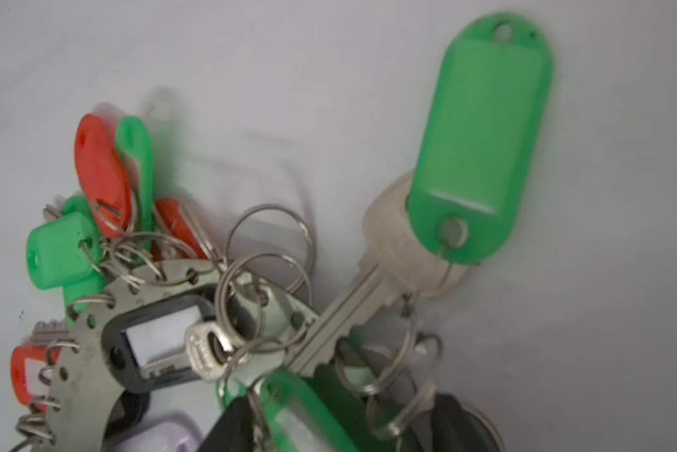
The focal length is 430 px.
Which way should the gripper move sideways to back away from the black tag seen at [160, 343], right or left, from the camera's view?
1: right 2: left

1

Would taping a card over the left half of the image leave the plain green tag seen at [478, 130] mostly uncovered?
1: yes 2: no

1

A pointer held at the plain green tag seen at [478, 130] should indicate the black tag seen at [160, 343]. Which way in the image does it aim horizontally, left or right?
1: left 2: right

1

